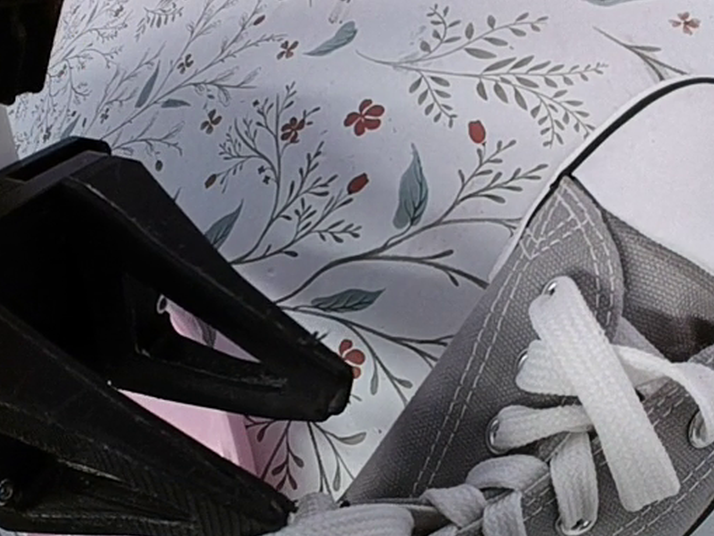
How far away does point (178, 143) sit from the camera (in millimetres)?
244

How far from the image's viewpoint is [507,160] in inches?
6.08

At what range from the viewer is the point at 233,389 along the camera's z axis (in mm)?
111

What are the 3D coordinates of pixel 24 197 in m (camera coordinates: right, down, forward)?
(-0.072, -0.016, 0.085)

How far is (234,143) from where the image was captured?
0.722ft

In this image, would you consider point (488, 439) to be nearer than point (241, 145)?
Yes

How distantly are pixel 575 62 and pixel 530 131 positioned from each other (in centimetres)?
3.3

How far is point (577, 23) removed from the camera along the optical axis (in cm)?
15.1

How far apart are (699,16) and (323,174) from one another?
162 mm

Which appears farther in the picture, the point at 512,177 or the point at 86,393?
the point at 512,177

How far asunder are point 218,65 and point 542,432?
0.800 ft

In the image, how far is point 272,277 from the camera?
19.1cm

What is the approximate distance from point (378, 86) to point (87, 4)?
41.2 centimetres

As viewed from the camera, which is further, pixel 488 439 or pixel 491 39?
pixel 491 39

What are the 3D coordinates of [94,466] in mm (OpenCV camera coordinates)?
(-41, 31, 63)

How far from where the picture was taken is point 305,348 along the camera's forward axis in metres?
0.096

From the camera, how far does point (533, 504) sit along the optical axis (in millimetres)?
77
